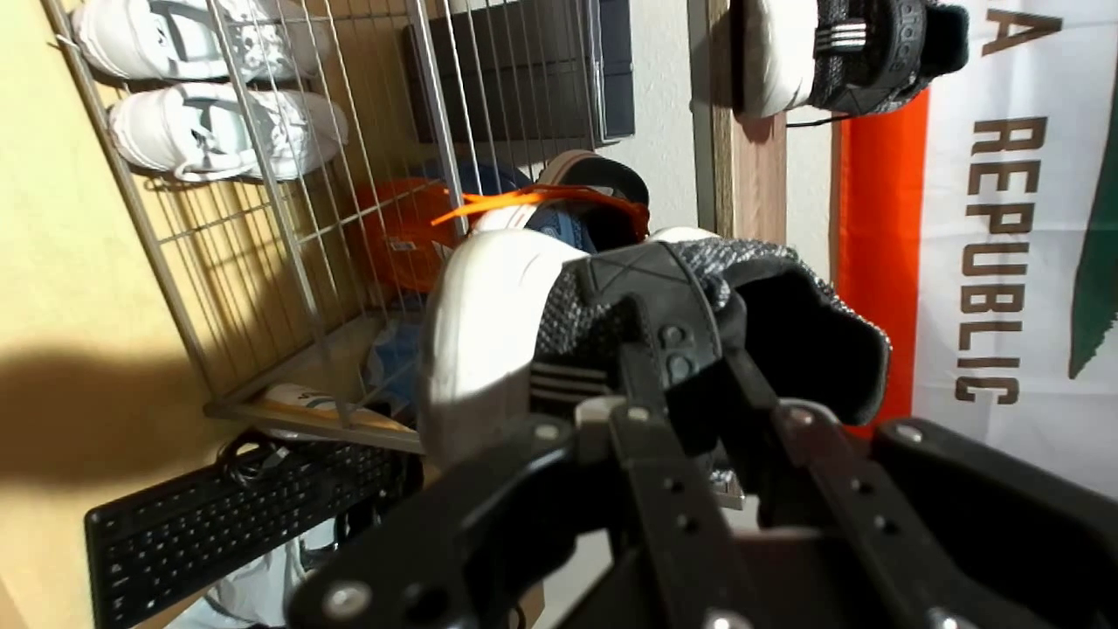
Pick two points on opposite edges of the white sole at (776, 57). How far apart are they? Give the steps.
True span ≈ 3.8 cm
Opposite edges: (745, 56), (814, 60)
Span in pixels = sqrt((814 - 745)^2 + (60 - 56)^2) = 69 px
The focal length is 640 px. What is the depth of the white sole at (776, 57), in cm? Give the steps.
Depth = focal length * true span / span in pixels = 640 * 3.8 / 69 = 35.2 cm
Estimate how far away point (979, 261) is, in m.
0.904
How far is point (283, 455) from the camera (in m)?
0.842
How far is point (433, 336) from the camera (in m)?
0.172
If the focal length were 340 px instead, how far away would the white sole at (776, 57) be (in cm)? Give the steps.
Depth = focal length * true span / span in pixels = 340 * 3.8 / 69 = 18.7 cm
